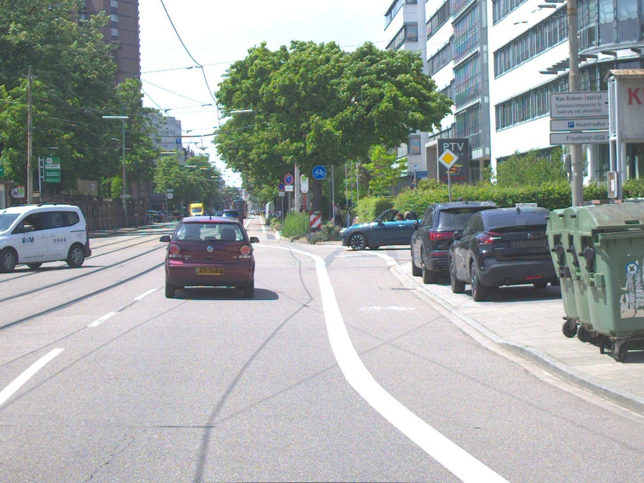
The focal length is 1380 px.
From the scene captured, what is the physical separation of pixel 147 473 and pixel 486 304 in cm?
1468

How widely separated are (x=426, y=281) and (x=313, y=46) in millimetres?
38091

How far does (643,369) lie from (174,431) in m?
4.80

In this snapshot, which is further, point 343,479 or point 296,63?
point 296,63

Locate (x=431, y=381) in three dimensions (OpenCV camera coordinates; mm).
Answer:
(999, 1272, 12621)

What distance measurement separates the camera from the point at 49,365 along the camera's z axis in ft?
45.2

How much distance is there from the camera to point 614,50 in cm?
5677

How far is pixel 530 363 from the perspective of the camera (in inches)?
558

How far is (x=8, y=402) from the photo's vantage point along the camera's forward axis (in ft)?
36.7

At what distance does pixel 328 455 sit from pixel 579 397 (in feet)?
11.0

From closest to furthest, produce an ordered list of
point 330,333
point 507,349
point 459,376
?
point 459,376, point 507,349, point 330,333

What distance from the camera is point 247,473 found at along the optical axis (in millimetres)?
8193

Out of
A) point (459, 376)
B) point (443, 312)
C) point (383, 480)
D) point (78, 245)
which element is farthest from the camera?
point (78, 245)

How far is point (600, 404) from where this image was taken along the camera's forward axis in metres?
11.1

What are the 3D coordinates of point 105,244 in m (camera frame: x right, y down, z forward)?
(-6.30, 0.10, 40.09)

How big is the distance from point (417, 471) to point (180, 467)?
1426 millimetres

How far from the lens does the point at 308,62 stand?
2452 inches

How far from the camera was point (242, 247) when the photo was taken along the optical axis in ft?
78.9

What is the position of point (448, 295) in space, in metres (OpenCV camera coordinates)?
(2.31, 0.98, 25.12)

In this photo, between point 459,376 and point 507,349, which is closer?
point 459,376

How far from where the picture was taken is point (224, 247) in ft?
78.6

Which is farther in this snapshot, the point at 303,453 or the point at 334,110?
the point at 334,110

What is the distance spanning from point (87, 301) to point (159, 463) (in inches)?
615
